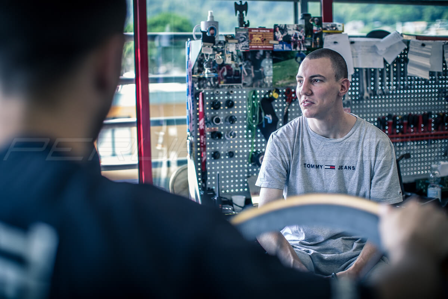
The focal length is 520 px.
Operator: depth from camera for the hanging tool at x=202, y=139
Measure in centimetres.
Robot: ~255.5 centimetres
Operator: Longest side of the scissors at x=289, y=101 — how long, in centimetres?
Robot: ~18.4 centimetres
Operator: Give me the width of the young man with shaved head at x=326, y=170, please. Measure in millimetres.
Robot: ~514 millimetres
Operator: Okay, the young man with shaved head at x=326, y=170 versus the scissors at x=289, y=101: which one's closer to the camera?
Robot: The young man with shaved head
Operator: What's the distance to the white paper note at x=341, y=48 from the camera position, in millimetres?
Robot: ~2658 millimetres
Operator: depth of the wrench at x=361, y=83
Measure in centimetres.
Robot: ~276.1 centimetres
